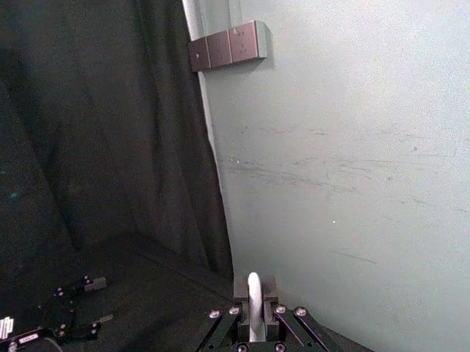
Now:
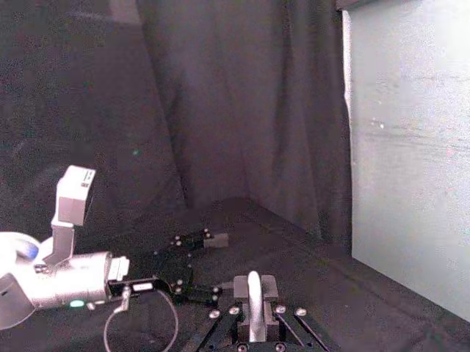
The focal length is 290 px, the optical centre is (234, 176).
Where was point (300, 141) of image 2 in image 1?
[177, 175]
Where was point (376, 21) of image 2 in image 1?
[224, 82]
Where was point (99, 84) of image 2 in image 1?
out of view
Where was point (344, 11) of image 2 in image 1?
[200, 72]
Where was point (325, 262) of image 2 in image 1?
[192, 282]
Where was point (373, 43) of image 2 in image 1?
[224, 98]
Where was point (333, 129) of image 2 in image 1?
[203, 164]
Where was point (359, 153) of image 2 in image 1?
[226, 182]
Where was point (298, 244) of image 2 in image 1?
[173, 270]
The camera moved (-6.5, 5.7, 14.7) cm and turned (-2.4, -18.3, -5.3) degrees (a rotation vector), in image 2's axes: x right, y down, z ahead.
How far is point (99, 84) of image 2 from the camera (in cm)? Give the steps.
Same point in image 1: out of view, so can't triangulate
Estimated depth: about 67.5 cm
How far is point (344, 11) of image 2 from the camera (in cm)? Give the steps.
Same point in image 1: (200, 72)
Lens distortion: small
With the camera's turn undone = (200, 72) rotated by (2.4, 18.3, 5.3) degrees = (305, 57)
Shift in y = 57 - 11 = 46 px
Pixels from centre = 57 - 176 = -119 px
Depth = (focal length * move down - pixels from centre * move ahead) / shift = (290 * 5.7 - (-119) * 14.7) / 46 = (1653 - (-1749.3)) / 46 = 3402.3 / 46 = 74.0 cm
